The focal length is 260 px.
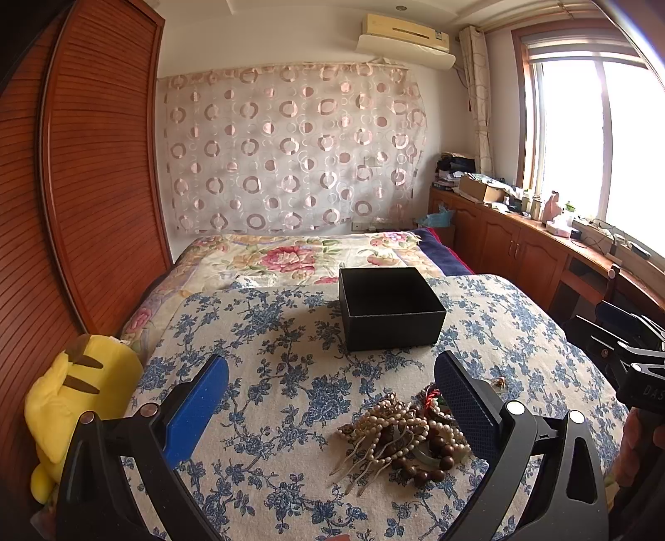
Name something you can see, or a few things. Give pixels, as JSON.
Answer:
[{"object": "wooden wardrobe", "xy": [96, 167]}, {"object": "black box", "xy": [391, 308]}, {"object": "yellow plush toy", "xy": [79, 400]}]

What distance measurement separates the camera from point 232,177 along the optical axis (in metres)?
1.878

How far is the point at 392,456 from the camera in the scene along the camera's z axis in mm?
183

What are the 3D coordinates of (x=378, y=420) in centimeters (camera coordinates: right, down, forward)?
(4.3, 12.6, 21.0)

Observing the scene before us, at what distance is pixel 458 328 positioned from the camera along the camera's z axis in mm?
359

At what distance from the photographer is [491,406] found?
0.215 feet

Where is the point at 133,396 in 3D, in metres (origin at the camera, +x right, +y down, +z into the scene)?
(-0.251, 0.143, 0.225)

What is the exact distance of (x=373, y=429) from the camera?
20.5cm

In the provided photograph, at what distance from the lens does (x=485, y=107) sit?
150.8 cm

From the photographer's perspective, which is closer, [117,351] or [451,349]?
[451,349]

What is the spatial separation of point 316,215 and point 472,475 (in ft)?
7.110

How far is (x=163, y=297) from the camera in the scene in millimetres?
786

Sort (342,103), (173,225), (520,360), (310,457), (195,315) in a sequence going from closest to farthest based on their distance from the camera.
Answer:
(310,457)
(520,360)
(195,315)
(342,103)
(173,225)

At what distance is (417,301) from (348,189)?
1.907 meters

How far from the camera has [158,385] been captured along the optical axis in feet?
0.820

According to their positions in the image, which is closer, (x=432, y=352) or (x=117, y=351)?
(x=432, y=352)

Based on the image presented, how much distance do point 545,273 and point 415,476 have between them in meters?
1.460

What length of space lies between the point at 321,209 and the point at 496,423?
220.8 cm
